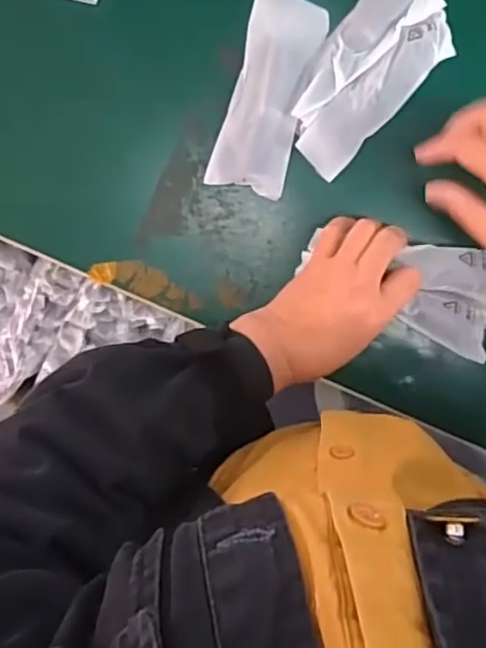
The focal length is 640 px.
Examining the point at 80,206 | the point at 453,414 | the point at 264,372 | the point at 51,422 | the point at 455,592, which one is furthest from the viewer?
the point at 80,206

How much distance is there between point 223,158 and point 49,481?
269mm

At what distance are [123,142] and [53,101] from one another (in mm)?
73

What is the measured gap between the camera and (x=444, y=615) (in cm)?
20.4

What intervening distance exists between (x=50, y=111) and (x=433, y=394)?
414 millimetres

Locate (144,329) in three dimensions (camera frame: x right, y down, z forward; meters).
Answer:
(-0.128, 0.003, 0.843)

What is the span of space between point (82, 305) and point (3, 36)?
384mm

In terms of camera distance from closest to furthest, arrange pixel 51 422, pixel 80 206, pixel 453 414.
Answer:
1. pixel 51 422
2. pixel 453 414
3. pixel 80 206

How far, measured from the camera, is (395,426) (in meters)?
0.408

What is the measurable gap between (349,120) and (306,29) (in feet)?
0.263

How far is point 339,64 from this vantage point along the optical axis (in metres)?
0.459

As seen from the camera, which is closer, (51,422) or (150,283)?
(51,422)

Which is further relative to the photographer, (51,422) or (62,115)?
(62,115)

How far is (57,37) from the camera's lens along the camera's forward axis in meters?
0.540

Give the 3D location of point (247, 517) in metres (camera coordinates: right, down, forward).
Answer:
(0.002, 0.069, 0.249)

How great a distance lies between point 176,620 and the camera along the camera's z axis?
0.205m

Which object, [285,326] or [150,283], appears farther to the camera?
[150,283]

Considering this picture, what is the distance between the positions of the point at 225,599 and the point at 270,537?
0.030 m

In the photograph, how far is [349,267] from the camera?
0.448m

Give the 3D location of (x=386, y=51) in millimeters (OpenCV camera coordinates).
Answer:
(109, -206, 456)

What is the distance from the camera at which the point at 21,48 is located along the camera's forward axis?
53.3cm

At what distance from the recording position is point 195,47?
1.900ft

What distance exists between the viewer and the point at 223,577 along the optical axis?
0.221 meters
